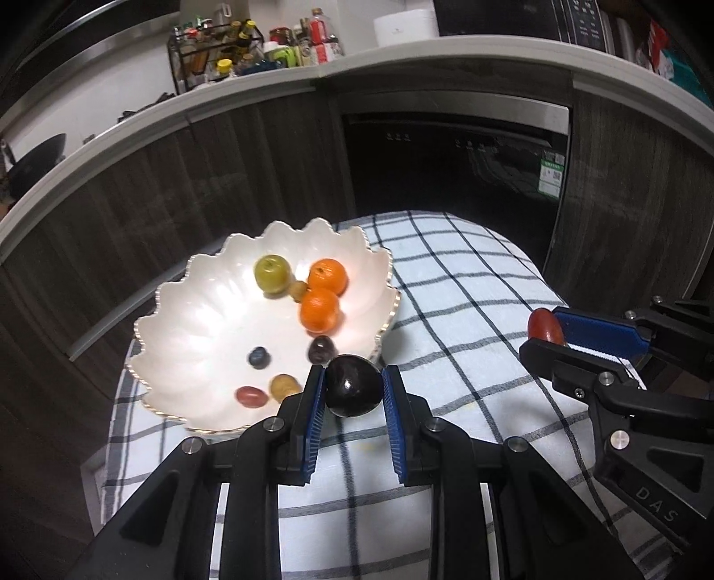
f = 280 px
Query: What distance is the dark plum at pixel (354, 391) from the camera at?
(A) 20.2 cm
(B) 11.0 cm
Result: (B)
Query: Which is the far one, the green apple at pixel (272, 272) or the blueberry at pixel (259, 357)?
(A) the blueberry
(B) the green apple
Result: (B)
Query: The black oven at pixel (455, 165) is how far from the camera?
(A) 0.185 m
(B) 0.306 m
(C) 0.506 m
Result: (C)
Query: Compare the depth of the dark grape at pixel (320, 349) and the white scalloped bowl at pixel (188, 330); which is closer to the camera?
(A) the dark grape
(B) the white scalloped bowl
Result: (A)
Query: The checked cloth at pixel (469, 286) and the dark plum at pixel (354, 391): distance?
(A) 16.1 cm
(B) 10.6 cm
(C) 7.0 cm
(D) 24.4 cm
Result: (D)
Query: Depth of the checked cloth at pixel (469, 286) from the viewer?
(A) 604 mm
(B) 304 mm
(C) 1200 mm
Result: (B)
